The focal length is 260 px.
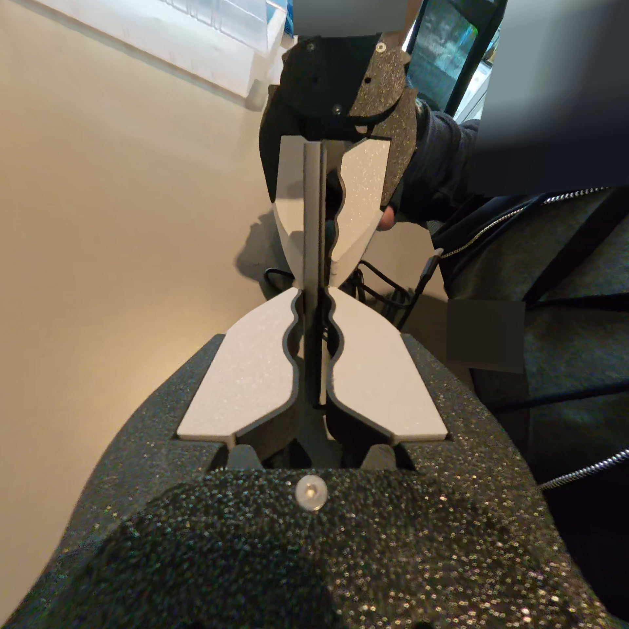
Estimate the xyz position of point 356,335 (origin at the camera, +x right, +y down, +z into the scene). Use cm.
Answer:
(1.5, 0.7, 9.4)

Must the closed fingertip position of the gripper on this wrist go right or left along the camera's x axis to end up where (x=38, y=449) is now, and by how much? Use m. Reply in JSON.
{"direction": "left", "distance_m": 0.125}

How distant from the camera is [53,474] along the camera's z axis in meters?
0.118

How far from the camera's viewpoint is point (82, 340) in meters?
0.147

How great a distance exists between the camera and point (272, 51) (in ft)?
1.101

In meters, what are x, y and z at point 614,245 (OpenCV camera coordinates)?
(0.200, -0.046, 0.176)

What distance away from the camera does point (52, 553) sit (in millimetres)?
108

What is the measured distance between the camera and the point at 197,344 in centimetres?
16.9

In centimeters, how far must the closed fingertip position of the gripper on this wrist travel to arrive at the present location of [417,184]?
22.7

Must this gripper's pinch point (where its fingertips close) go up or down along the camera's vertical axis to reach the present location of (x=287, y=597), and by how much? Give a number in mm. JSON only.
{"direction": "down", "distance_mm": 52}

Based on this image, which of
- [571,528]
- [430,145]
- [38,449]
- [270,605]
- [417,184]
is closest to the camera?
[270,605]

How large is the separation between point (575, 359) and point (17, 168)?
402 millimetres

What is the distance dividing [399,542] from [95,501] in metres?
0.057

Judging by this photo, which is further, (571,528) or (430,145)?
(430,145)

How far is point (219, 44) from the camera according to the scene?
0.290m

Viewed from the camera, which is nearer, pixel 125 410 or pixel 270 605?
pixel 270 605

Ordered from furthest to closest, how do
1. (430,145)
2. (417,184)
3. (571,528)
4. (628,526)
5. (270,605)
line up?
(417,184) → (430,145) → (571,528) → (628,526) → (270,605)

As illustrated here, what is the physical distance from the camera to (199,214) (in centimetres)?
22.1

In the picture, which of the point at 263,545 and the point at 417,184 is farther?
the point at 417,184

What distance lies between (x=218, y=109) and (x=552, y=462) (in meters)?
0.450

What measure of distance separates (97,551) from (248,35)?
414mm

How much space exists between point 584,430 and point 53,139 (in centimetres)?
42.6

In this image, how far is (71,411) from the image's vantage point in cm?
13.1

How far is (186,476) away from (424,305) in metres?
0.261

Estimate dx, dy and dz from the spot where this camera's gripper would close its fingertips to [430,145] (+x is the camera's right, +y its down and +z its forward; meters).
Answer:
(0.116, -0.156, 0.119)

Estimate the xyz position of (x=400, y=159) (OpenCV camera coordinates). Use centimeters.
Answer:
(5.0, -9.0, 15.3)

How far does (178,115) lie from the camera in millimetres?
272
